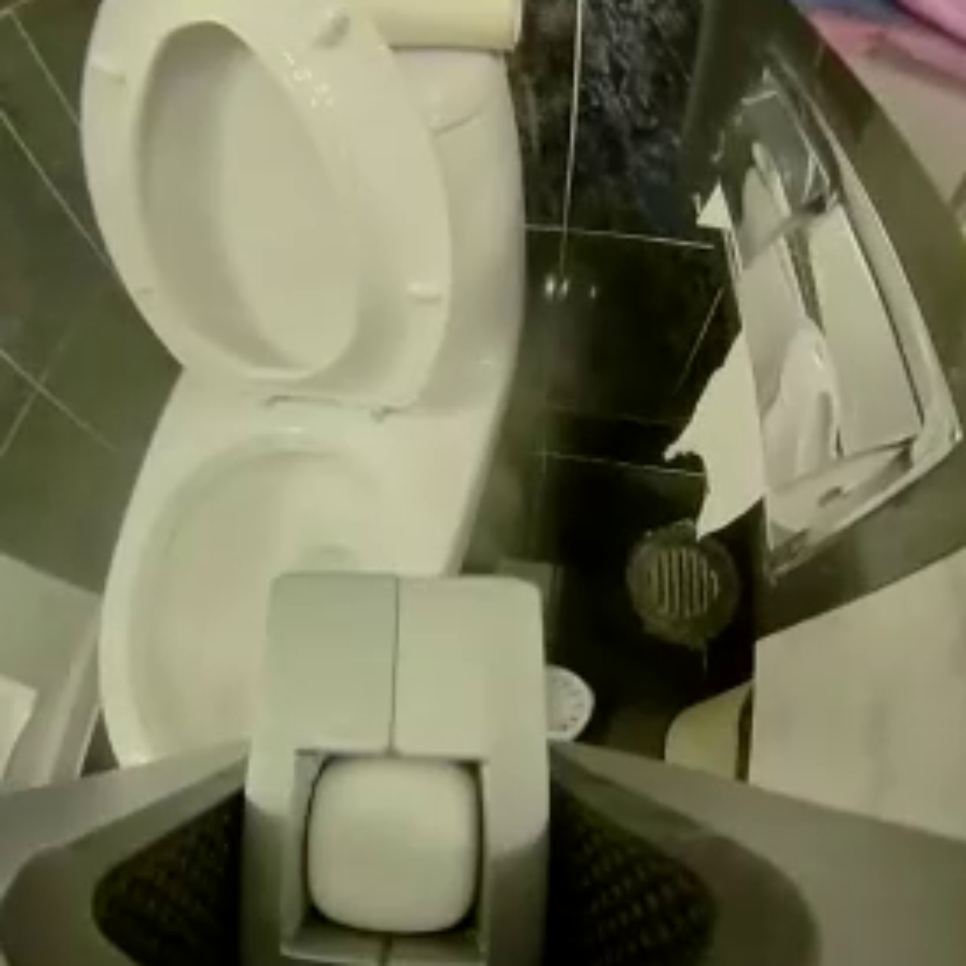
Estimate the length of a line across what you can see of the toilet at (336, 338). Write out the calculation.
Physical size ~ 40.3 cm
Opposite edges: (165, 344), (515, 333)
Size in pixels = sqrt((515 - 165)**2 + (344 - 333)**2) = 350 px
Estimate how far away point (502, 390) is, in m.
0.600
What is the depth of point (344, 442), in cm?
59.1
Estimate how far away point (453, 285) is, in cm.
43.4
